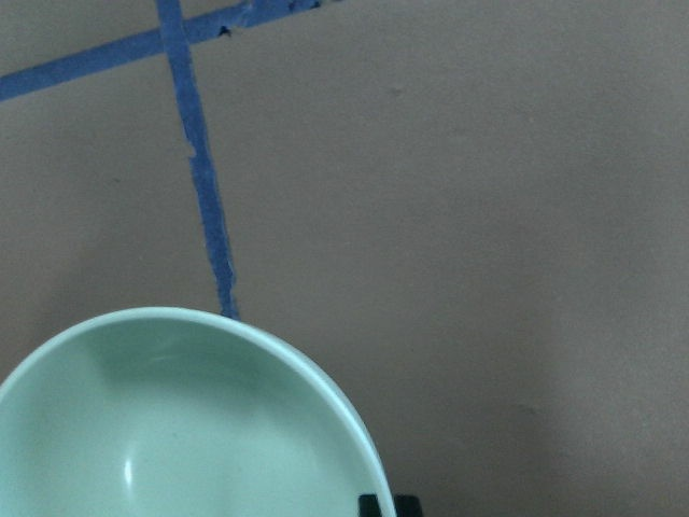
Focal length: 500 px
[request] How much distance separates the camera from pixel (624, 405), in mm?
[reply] Approximately 177 millimetres
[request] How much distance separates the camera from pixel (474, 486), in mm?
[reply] Approximately 189 millimetres
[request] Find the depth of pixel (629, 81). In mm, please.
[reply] Approximately 169 millimetres
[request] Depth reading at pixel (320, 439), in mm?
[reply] Approximately 180 millimetres
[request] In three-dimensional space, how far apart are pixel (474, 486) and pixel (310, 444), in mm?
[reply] Approximately 65 millimetres
